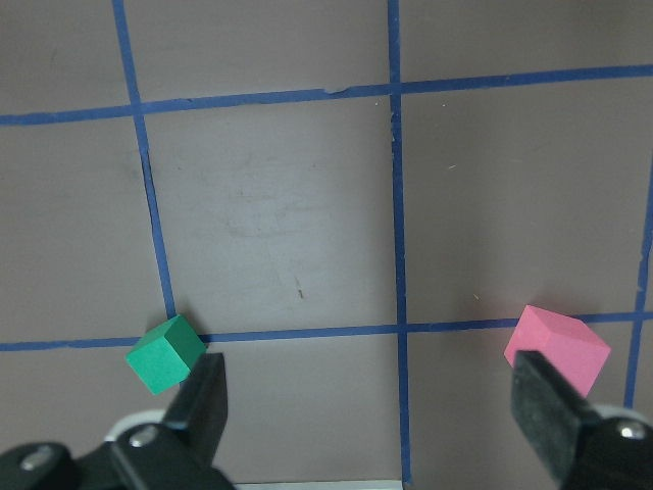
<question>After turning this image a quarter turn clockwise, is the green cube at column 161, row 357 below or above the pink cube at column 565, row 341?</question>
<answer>Above</answer>
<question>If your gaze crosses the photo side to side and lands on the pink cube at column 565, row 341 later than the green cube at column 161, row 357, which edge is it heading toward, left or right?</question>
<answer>Right</answer>
